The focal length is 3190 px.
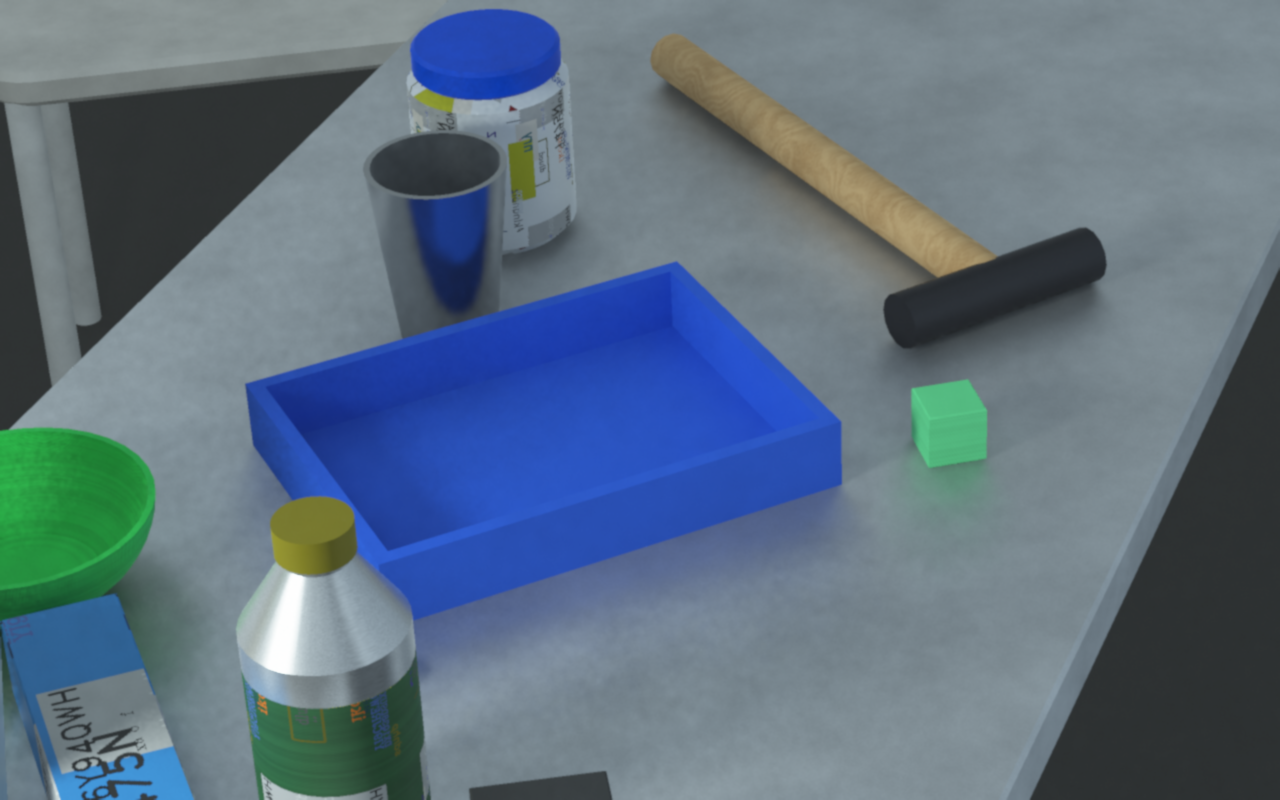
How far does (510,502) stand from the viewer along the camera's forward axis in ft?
4.565

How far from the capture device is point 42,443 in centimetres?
138.7

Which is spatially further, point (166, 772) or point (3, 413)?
point (3, 413)

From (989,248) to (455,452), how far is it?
30.5 centimetres

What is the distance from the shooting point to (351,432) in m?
1.444

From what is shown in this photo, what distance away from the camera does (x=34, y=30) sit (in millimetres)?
2603

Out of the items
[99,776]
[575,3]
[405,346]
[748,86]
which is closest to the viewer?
[99,776]

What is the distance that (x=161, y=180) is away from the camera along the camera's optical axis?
3.345 m

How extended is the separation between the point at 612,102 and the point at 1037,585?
485 mm

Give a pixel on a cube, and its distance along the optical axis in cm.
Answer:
(949, 423), 139.4 cm

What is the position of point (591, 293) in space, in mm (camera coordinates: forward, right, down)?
(1480, -22, -49)

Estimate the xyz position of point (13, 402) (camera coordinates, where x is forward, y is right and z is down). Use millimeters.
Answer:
(2990, -586, 2)

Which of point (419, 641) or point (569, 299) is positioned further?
point (569, 299)

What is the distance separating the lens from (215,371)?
1499 mm

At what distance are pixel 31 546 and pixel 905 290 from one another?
41.6 centimetres

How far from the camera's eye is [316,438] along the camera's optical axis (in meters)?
1.441

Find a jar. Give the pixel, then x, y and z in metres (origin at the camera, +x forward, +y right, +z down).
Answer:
[505,105], at (1.532, -0.064, -0.141)

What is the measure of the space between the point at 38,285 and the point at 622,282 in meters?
1.260

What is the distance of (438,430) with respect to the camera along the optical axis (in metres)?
1.442
